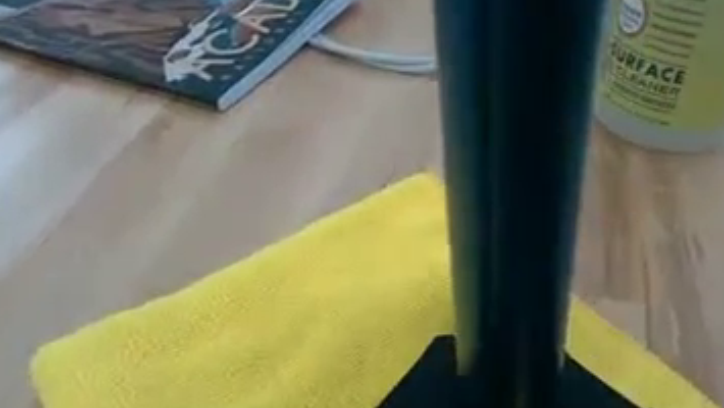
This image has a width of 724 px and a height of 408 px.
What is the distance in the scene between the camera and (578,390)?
79 millimetres

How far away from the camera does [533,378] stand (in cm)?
6.1

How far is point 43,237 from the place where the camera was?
18.8cm

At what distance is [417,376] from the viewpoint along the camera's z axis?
8.7cm

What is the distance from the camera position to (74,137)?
8.77 inches

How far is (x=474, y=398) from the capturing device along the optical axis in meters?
0.066

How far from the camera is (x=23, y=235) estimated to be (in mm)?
190

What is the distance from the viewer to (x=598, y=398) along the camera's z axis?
0.253 ft

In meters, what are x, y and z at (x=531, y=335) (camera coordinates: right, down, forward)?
(0.015, 0.012, 0.058)

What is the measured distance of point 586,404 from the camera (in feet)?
0.247
